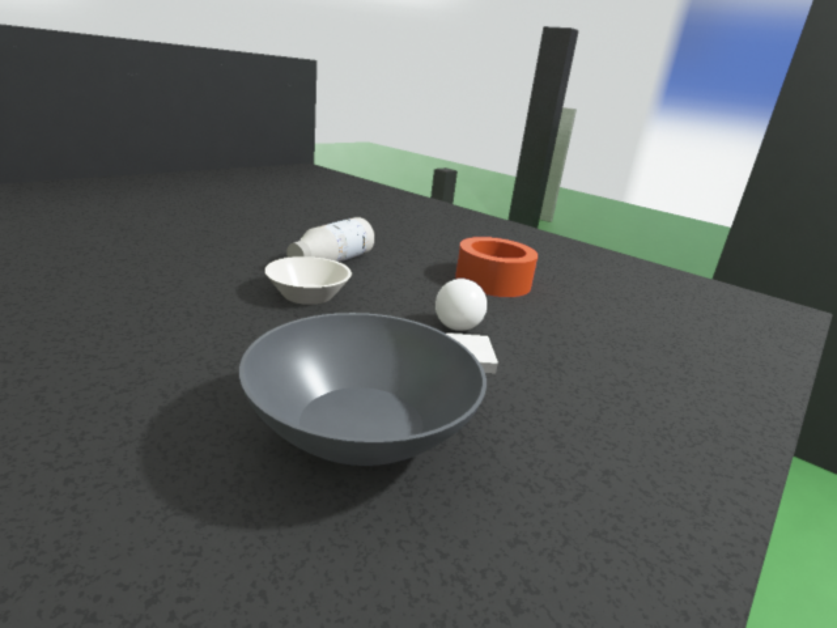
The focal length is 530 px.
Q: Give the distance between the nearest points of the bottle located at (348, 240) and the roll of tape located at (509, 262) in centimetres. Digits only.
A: 13
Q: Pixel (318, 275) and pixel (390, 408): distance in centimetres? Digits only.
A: 28
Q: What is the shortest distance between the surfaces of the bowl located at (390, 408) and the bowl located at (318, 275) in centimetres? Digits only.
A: 13
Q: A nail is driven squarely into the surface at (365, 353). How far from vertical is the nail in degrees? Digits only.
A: 49
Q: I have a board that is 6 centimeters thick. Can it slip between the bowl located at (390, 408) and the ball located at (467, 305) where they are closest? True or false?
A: True
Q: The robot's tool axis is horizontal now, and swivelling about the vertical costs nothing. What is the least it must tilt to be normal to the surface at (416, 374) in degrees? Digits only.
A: 44
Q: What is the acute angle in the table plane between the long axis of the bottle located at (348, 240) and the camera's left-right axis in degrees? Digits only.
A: 58
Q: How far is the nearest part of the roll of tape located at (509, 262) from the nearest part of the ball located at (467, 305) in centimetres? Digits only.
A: 9
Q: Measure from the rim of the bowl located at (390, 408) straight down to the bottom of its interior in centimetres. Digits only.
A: 5
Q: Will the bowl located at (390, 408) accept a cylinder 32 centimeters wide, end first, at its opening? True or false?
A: False
